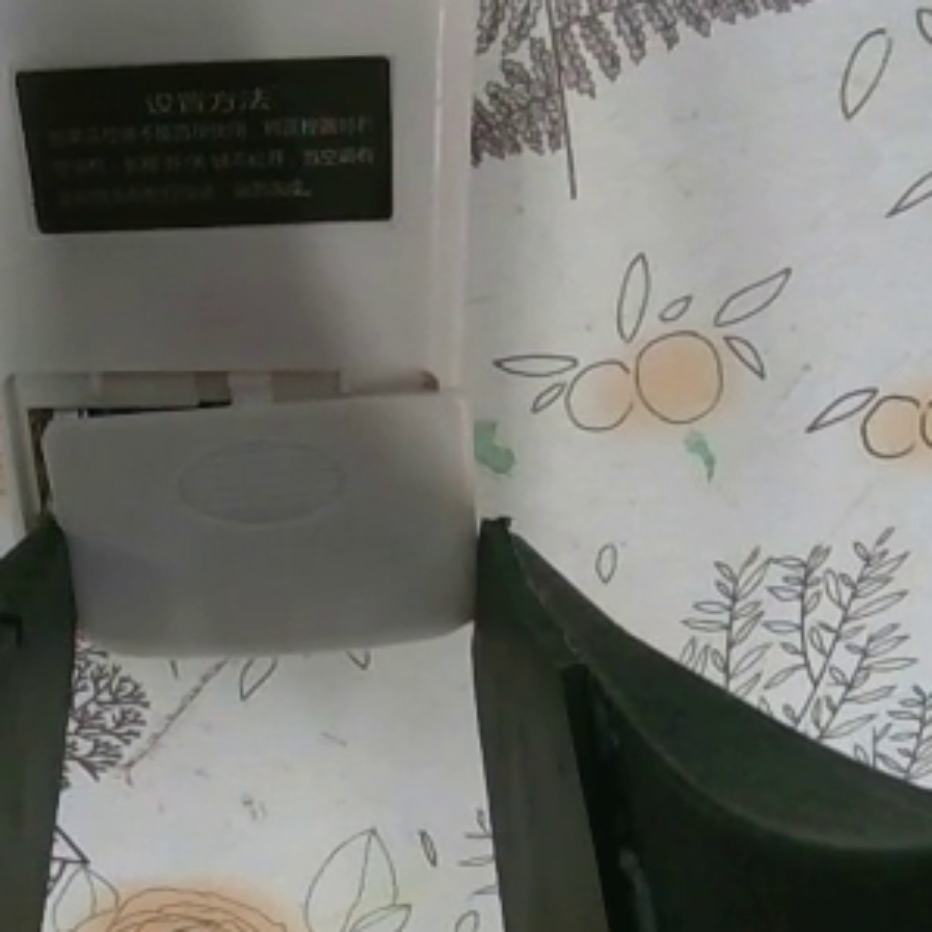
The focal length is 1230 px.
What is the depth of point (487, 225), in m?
0.145
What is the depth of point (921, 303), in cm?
14.8
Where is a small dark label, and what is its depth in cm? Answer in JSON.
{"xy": [260, 138], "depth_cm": 12.1}
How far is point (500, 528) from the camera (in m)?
0.144
